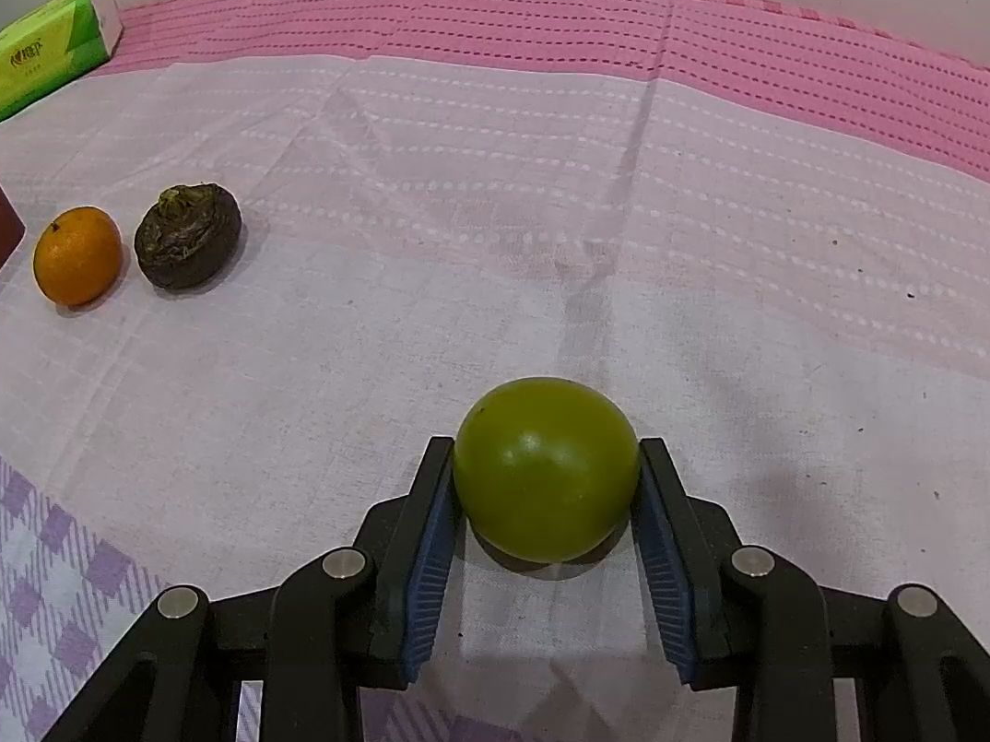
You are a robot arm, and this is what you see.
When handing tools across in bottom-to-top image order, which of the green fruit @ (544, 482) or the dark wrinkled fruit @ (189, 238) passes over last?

the dark wrinkled fruit

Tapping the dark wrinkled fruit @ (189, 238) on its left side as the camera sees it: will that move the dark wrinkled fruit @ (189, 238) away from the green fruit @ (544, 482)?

no

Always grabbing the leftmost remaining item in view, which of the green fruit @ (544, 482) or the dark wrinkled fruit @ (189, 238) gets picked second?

the green fruit

